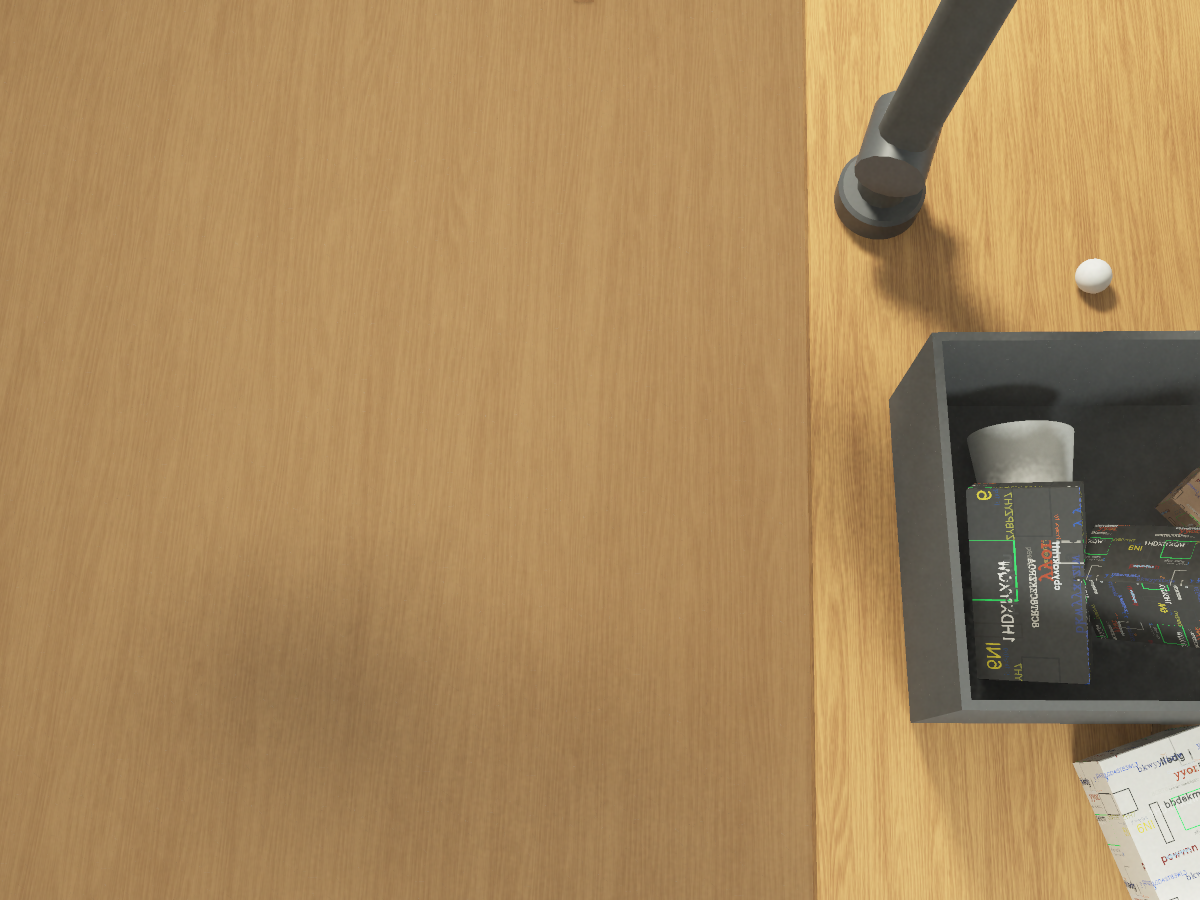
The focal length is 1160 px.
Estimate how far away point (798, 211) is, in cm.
205.8
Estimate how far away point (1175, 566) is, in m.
0.89
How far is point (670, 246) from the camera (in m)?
2.05
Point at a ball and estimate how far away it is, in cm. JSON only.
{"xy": [1093, 276], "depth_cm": 110.0}
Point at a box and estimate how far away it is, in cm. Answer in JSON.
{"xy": [1029, 582], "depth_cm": 95.2}
